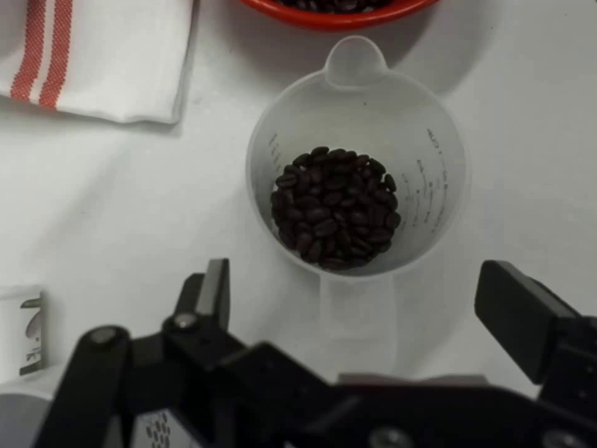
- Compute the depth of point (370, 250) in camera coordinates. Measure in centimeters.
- It's roughly 24.0 cm from the lens.
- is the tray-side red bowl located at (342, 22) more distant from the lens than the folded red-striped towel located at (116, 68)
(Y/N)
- N
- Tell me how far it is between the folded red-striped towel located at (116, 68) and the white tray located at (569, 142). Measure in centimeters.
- Best guess: 26.1 cm.
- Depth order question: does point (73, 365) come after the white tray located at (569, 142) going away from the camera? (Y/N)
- N
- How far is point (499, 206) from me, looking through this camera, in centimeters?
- It's 26.0 cm away.
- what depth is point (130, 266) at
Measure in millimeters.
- Close to 255 mm.
